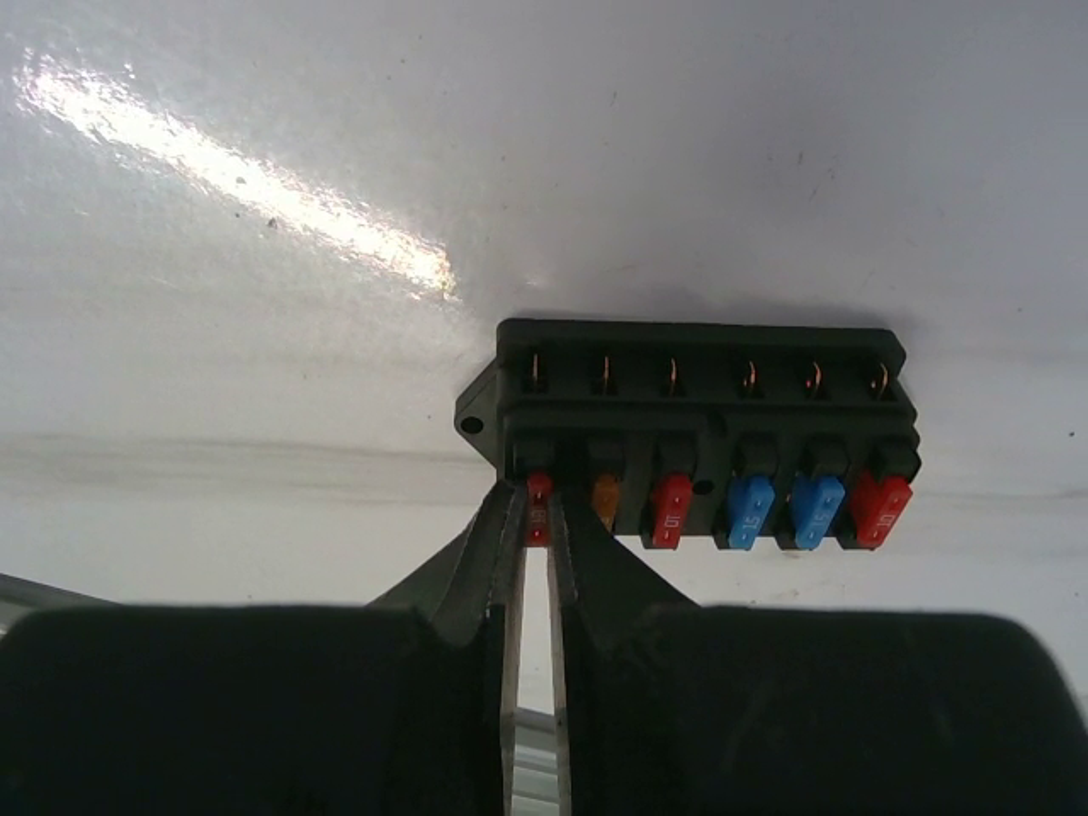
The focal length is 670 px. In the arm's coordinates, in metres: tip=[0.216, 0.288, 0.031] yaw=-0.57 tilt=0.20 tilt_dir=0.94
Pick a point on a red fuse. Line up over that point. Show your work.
Red fuse: at (538, 490)
Going straight down, the gripper lands at: (525, 418)
Error right in the image ~ 0.003 m
Error up in the image ~ 0.012 m, after correcting for the viewing angle (in raw pixels, the point is below the landing spot)
Image right, in the arm's axes = (cos(yaw), sin(yaw)) = (cos(-0.57), sin(-0.57)) = (0.842, -0.540)
Image up, in the arm's axes = (-sin(yaw), cos(yaw)) = (0.540, 0.842)
Move = error right * image right + error up * image up = 0.003 * (0.842, -0.540) + 0.012 * (0.540, 0.842) = (0.009, 0.008) m
Target = tip + move = (0.216, 0.288) + (0.009, 0.008) = (0.225, 0.296) m
Length of the move = sqrt(0.009**2 + 0.008**2) = 0.012 m
Already lined up (within 0.02 m)? 0.012 < 0.02, so yes
